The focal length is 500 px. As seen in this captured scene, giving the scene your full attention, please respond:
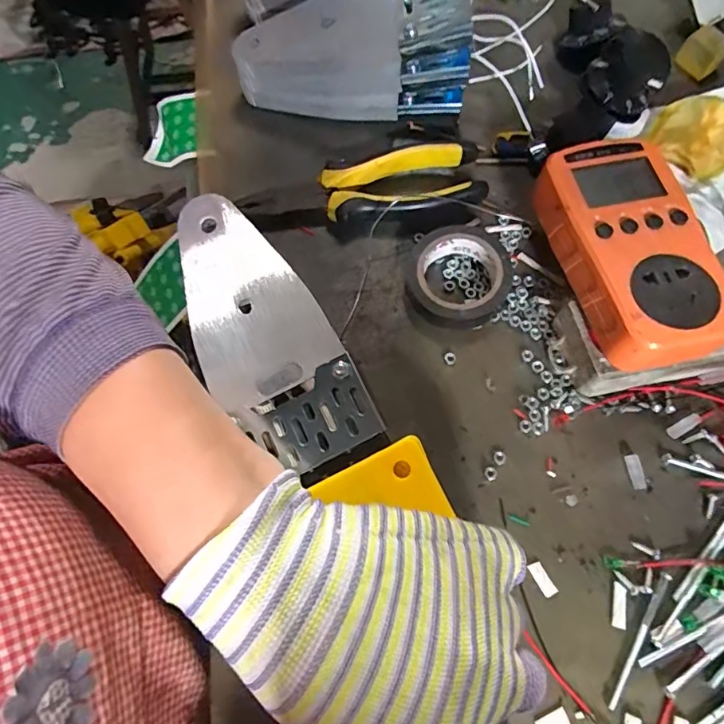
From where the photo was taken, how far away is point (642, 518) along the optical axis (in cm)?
27.3

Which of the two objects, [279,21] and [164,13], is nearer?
[279,21]

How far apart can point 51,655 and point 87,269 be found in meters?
0.147

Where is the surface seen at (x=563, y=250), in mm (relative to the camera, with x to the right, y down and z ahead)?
(111, -61, 275)

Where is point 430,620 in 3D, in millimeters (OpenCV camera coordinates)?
(24, 89, 171)

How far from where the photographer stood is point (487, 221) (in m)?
0.338

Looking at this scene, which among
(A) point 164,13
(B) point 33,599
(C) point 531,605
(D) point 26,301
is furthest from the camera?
(A) point 164,13

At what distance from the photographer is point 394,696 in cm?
16.1

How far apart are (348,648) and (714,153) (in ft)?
1.149

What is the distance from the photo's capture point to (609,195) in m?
0.265

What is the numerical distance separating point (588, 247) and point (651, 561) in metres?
0.169

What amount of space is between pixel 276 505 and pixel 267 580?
0.087ft

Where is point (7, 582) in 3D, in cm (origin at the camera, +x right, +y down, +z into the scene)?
(-12.1, 7.5, 16.9)

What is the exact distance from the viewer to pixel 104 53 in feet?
4.963

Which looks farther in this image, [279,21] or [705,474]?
[279,21]

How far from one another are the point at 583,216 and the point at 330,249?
0.155 metres

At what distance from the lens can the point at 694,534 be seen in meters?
0.269

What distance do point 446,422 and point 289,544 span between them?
0.137 metres

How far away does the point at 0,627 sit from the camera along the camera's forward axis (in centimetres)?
16.2

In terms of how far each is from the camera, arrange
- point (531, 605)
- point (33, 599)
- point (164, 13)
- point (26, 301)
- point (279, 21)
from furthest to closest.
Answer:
point (164, 13), point (279, 21), point (531, 605), point (26, 301), point (33, 599)

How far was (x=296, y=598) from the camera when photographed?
0.568 ft

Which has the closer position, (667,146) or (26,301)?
(26,301)

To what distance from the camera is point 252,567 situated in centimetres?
17.4
